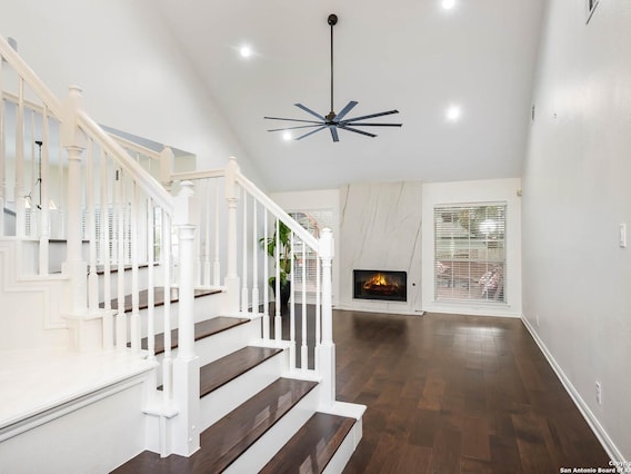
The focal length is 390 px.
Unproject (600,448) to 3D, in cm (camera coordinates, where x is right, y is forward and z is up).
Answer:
(174, 246, -130)

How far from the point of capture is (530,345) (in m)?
4.99

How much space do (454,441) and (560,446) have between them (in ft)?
2.07

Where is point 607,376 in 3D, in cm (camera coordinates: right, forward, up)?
(178, 247, -85)

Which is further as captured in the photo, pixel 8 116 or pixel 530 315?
pixel 530 315

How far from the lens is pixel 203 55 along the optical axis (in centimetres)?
561

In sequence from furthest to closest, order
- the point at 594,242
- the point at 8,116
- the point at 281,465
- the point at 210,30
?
the point at 210,30 > the point at 8,116 > the point at 594,242 > the point at 281,465

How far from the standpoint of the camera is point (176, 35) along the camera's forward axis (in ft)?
17.7

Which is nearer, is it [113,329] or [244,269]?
[113,329]

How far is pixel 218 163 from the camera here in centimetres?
633

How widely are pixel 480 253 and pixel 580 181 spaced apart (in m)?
4.21

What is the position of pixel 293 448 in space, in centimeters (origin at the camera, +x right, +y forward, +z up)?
(-12, 211, -115)

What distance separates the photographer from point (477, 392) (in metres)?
3.41

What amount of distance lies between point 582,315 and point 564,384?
0.92 meters

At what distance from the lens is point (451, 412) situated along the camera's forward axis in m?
2.99

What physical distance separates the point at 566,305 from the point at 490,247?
145 inches

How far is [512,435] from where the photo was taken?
2641 millimetres

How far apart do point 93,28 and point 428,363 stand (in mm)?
5180

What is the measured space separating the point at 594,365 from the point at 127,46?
220 inches

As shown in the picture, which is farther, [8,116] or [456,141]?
[456,141]

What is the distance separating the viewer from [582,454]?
240cm

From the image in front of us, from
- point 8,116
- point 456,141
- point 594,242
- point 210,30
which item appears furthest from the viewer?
point 456,141

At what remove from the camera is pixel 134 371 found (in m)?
1.73
